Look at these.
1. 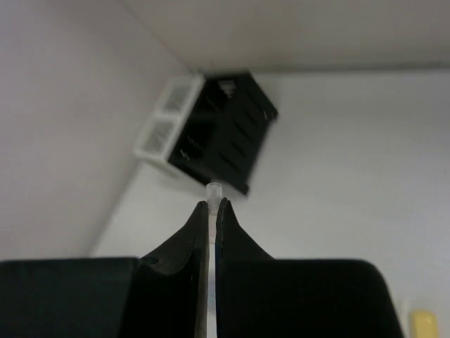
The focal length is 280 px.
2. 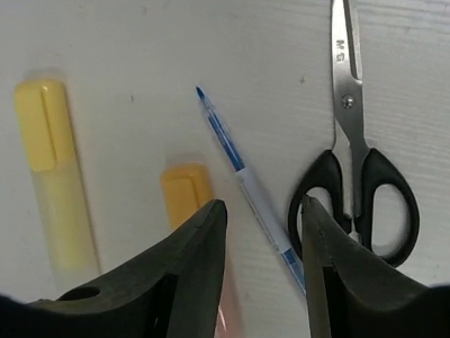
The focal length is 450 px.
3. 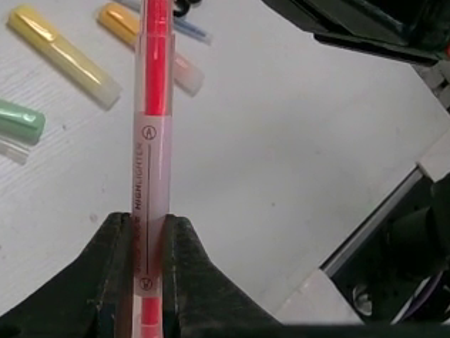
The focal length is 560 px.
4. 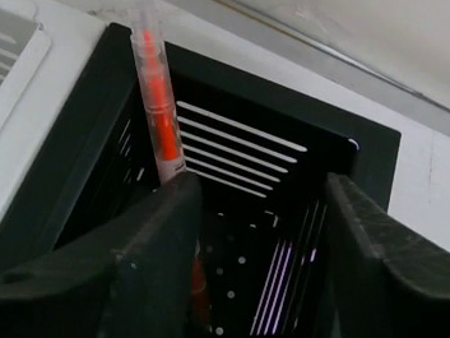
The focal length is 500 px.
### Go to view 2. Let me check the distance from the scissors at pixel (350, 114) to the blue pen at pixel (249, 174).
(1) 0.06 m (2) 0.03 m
1

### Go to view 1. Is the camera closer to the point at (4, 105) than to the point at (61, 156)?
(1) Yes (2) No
1

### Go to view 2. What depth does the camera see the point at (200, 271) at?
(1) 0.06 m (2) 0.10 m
2

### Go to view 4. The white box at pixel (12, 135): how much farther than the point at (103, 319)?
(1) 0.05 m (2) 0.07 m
2

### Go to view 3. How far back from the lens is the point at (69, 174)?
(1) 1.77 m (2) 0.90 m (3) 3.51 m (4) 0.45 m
4

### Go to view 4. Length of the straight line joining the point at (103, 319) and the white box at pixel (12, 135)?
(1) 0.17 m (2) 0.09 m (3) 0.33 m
2

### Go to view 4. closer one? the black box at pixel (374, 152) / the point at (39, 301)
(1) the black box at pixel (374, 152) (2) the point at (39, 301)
2

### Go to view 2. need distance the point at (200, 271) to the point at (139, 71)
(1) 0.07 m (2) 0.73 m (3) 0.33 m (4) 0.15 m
4

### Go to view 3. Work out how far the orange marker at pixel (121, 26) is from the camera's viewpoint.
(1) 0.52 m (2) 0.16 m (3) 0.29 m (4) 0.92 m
1

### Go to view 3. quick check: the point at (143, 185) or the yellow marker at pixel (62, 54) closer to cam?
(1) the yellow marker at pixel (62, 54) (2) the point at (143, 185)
2

